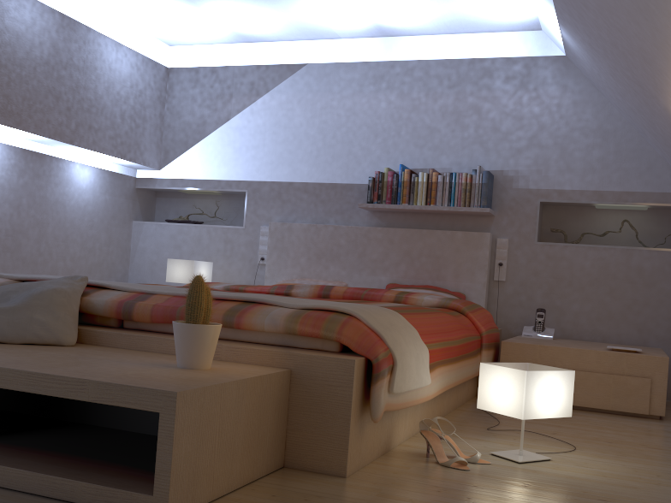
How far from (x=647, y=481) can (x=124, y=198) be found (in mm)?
4676

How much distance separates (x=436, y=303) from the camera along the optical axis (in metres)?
4.15

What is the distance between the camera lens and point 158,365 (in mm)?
2206

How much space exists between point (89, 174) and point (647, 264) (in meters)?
3.98

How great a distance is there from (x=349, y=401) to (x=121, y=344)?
0.84m

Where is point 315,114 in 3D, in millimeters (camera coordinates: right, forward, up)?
(-150, 5704, 1024)

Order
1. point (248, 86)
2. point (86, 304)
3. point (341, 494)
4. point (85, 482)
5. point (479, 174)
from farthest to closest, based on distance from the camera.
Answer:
point (248, 86) > point (479, 174) > point (86, 304) > point (341, 494) > point (85, 482)

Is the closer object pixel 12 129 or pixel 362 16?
pixel 12 129

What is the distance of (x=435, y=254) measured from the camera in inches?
205

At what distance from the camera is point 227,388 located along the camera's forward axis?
198cm

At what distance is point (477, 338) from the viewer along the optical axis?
155 inches

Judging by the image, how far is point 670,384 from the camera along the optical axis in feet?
15.5

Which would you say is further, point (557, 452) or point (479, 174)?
point (479, 174)

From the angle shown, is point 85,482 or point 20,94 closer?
point 85,482

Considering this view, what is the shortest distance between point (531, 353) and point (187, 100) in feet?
11.4

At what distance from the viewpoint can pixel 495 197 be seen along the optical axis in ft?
17.0

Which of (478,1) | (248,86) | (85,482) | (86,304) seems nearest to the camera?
(85,482)

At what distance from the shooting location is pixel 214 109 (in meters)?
6.02

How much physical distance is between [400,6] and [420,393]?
9.85ft

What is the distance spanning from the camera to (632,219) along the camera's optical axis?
5.14m

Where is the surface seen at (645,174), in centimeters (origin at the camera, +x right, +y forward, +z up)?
(199, 485, 50)

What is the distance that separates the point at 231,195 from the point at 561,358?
3.19 m

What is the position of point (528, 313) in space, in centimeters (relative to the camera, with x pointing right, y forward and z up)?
(129, 506, -42)
